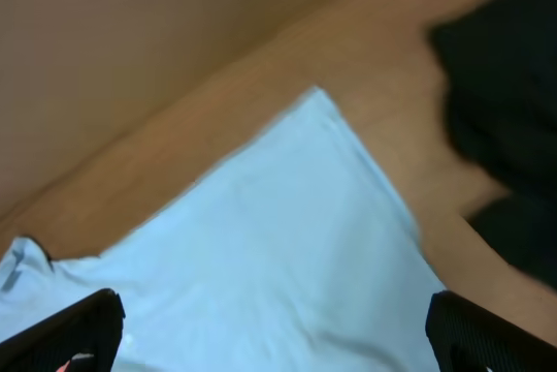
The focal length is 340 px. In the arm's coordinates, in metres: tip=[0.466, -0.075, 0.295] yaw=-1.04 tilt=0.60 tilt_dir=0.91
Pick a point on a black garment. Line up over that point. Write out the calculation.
Black garment: at (515, 71)
Going straight down, the gripper lands at: (339, 248)
Error right in the image ≈ 0.189 m
Error up in the image ≈ 0.190 m
Image right, in the arm's axes = (cos(yaw), sin(yaw)) = (cos(-1.04), sin(-1.04)) = (0.506, -0.862)
Image up, in the arm's axes = (-sin(yaw), cos(yaw)) = (0.862, 0.506)
Move = error right * image right + error up * image up = 0.189 * (0.506, -0.862) + 0.190 * (0.862, 0.506) = (0.259, -0.067) m
Target = tip + move = (0.466, -0.075) + (0.259, -0.067) = (0.725, -0.142) m
Length of the move = sqrt(0.259^2 + (-0.067)^2) = 0.268 m
Lined up before moving (within 0.02 m)? 0.268 >= 0.02, so no
